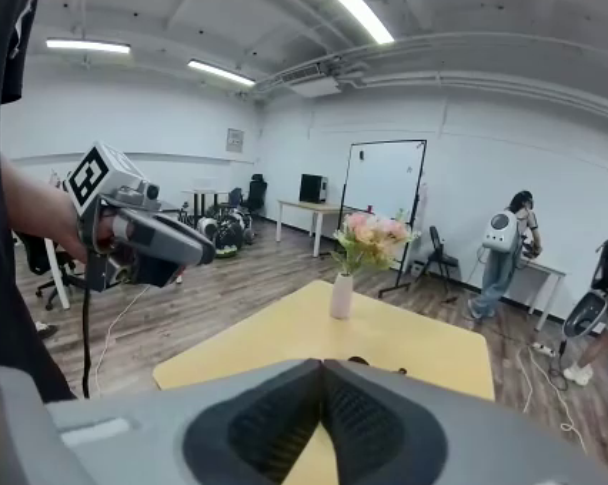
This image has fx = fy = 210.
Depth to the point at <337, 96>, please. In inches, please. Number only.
152.2

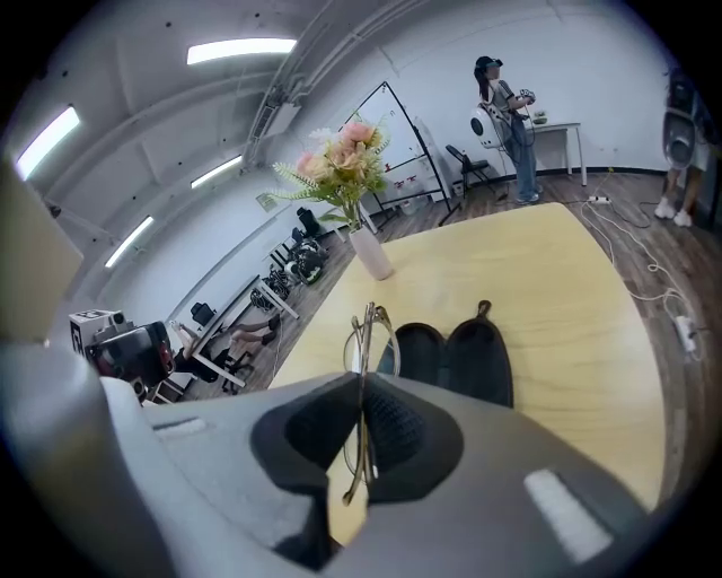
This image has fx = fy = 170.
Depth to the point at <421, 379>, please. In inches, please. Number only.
7.0

